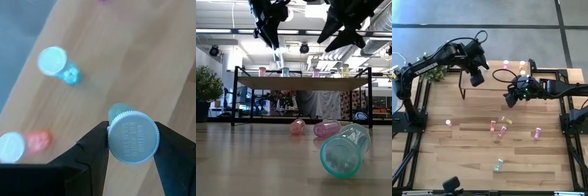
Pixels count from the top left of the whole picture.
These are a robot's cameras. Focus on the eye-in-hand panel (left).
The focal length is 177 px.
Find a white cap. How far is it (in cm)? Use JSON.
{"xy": [131, 138], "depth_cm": 8.9}
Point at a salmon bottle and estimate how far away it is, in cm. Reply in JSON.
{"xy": [13, 147], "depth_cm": 15.5}
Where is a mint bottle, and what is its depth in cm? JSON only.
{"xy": [54, 62], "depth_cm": 16.0}
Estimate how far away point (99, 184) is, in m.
0.075
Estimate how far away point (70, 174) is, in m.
0.040
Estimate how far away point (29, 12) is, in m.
1.302
